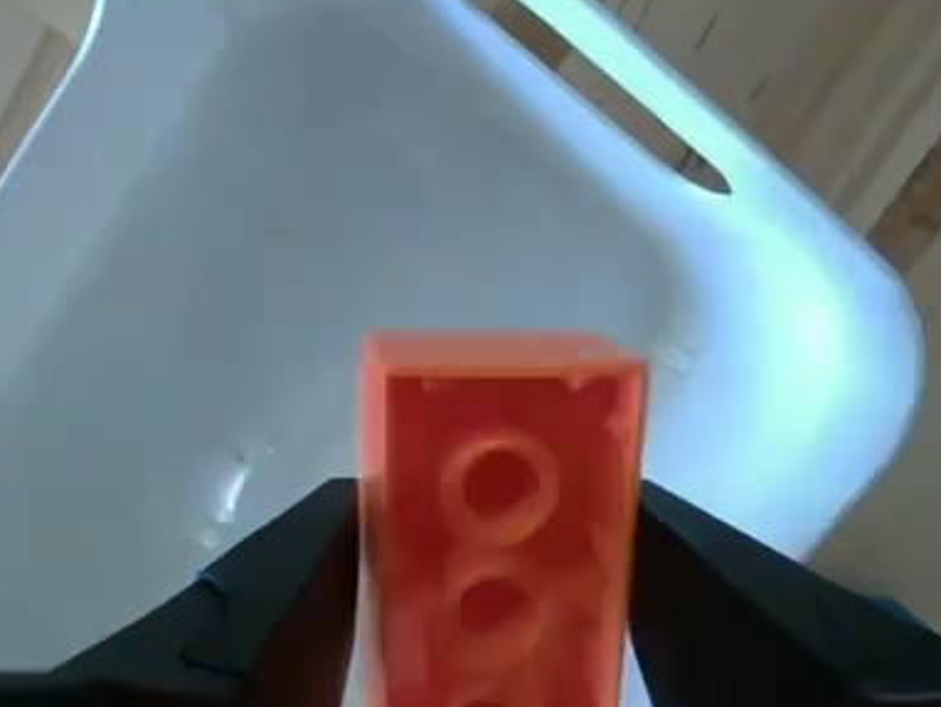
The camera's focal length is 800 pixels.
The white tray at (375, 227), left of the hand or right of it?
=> Left, no doubt.
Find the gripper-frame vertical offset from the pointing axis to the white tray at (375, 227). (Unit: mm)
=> It's 26 mm up in the gripper's frame.
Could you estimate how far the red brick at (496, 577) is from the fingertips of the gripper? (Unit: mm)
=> Close to 23 mm.
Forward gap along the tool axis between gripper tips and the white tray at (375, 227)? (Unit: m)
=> 0.087 m ahead.
